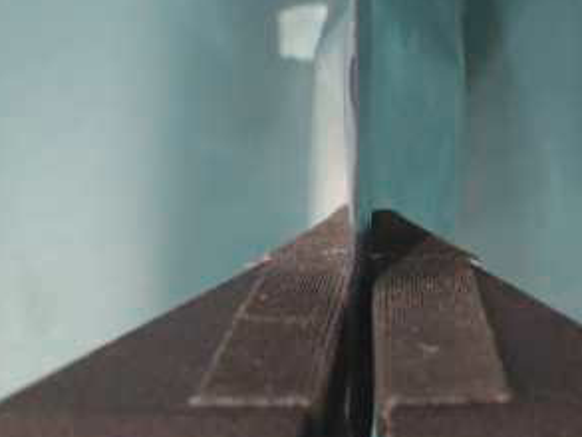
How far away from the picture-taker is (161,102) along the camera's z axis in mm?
307

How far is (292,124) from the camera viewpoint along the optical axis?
307mm

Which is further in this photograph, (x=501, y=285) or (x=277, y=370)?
(x=501, y=285)

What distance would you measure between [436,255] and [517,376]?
3.4 cm

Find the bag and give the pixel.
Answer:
[410,42]

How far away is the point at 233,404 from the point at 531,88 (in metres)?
0.22

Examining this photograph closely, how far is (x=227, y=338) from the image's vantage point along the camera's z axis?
106 millimetres

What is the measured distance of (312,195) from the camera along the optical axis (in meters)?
0.31

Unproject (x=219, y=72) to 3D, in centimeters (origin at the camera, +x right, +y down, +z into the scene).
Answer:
(-1.7, -3.4, 30.3)

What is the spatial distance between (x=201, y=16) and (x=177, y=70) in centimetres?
1.4

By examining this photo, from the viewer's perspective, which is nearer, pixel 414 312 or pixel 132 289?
pixel 414 312

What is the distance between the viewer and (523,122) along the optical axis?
305 mm

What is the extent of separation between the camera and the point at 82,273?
0.33 m

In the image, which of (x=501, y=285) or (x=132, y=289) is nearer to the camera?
(x=501, y=285)

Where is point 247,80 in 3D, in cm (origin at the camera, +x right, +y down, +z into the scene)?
(-1.0, -3.2, 30.4)

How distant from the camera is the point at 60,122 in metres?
0.31

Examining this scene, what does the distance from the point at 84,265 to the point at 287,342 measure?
0.23 meters

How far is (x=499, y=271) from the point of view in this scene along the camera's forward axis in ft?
1.05
